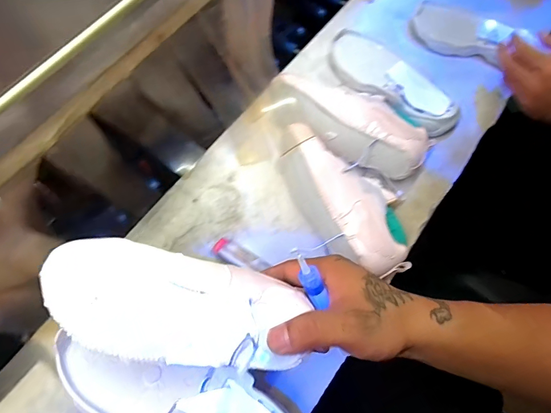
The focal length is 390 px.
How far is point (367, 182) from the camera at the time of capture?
463 mm

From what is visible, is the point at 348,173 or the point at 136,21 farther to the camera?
the point at 348,173

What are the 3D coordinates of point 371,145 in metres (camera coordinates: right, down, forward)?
(0.119, -0.075, 0.470)

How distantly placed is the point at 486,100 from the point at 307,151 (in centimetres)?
31.0

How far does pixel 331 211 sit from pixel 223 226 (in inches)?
5.77

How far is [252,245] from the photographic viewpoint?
489mm

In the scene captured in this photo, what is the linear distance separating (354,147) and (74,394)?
0.380 meters

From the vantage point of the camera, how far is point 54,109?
32.6 cm

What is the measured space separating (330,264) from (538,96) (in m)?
0.335

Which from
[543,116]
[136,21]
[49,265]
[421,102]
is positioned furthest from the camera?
[421,102]

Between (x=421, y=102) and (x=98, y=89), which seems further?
(x=421, y=102)

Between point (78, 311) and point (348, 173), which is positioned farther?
point (348, 173)

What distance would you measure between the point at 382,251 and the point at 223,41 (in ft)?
0.946

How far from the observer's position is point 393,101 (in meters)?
0.527

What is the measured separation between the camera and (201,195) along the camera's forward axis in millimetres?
515

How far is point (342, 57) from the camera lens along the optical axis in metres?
0.577

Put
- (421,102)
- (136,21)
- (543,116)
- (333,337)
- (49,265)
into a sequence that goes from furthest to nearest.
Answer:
(421,102), (543,116), (136,21), (49,265), (333,337)

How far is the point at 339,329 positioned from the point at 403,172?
0.263m

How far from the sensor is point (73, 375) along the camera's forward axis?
1.148 feet

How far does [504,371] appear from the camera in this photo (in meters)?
0.320

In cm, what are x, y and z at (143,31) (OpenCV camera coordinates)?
(-11.7, -15.7, 35.1)

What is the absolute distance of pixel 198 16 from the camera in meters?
0.387

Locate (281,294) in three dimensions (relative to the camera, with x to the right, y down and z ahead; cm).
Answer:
(0.5, 6.7, 30.1)
